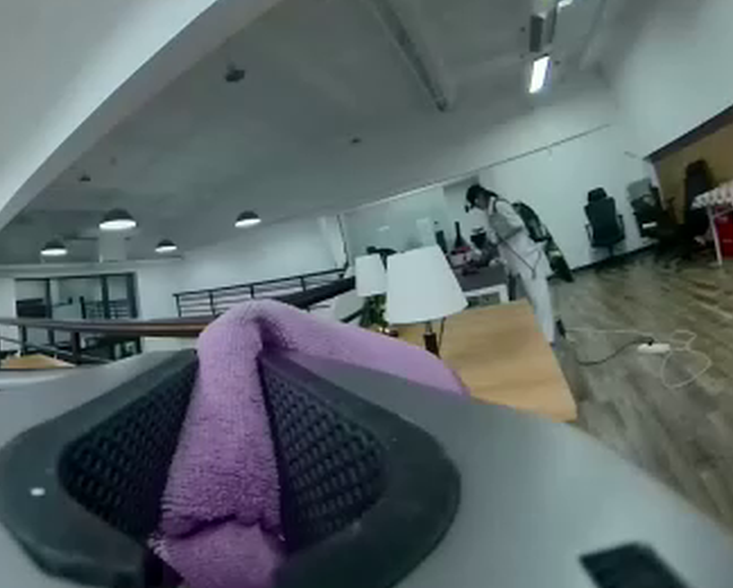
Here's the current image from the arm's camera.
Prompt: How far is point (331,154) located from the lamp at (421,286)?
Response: roughly 20.6 ft

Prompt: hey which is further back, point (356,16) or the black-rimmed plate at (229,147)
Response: not in the image

